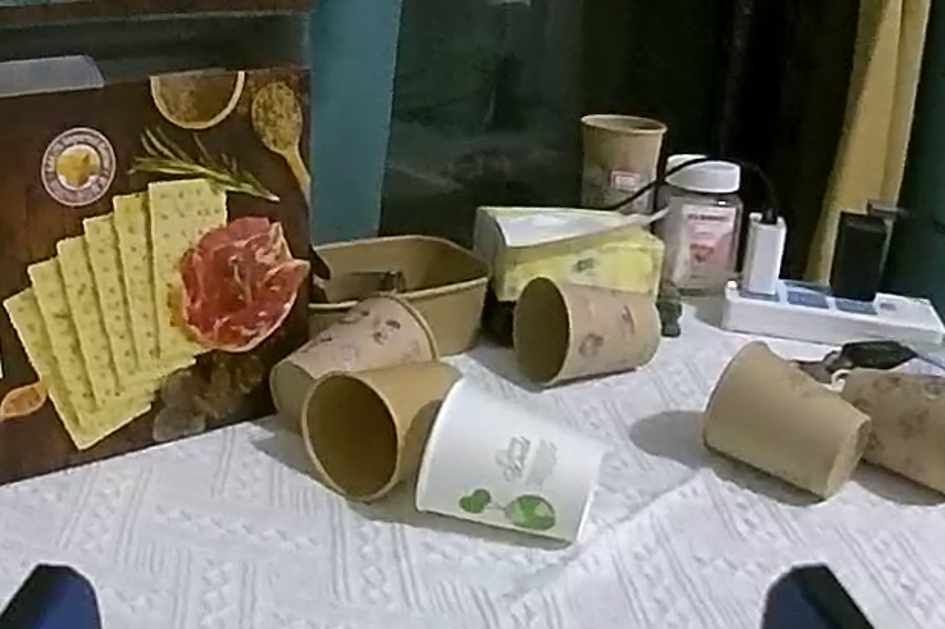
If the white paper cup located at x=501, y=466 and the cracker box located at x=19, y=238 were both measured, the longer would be the cracker box.
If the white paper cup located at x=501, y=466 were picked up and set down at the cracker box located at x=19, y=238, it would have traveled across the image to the left.
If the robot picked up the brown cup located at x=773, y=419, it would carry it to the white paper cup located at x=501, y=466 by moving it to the left in the frame.
